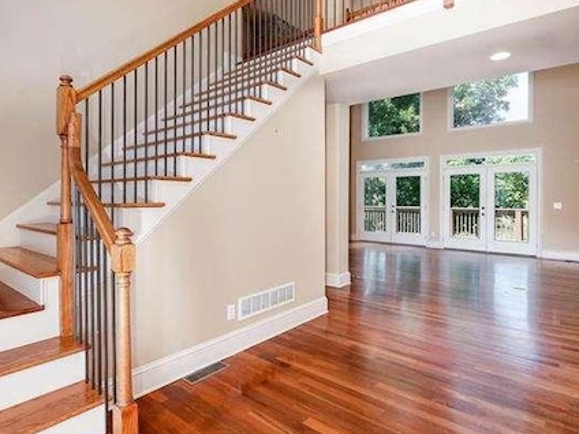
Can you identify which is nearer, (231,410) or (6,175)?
(231,410)

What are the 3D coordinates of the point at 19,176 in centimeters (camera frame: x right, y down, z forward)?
(-236, -35, 297)

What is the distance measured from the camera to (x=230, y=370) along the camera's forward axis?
2763mm

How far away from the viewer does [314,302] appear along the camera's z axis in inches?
157

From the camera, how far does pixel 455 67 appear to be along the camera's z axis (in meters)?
4.07

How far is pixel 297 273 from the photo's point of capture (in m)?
3.76

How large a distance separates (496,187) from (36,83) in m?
8.78

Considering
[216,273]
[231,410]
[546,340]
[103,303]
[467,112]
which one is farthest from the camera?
[467,112]

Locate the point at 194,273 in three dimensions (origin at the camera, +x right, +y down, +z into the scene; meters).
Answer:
(-0.72, 0.42, 2.69)

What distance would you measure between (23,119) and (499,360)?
14.4 ft

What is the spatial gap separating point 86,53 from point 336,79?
2.64 m

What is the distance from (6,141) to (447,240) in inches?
350

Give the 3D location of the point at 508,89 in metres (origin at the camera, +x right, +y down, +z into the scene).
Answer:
(4.61, -2.74, 8.46)

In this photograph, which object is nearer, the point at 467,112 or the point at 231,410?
the point at 231,410

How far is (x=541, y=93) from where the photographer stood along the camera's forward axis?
8076 millimetres

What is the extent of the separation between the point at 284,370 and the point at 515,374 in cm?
165

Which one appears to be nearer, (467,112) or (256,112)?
(256,112)

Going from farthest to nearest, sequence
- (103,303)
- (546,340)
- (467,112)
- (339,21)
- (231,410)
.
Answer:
(467,112) > (339,21) > (546,340) > (231,410) > (103,303)

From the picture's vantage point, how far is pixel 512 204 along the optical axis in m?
8.51

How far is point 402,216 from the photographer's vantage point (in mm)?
9927

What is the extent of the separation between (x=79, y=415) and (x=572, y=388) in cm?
304

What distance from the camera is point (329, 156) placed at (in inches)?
208

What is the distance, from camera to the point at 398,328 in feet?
12.3
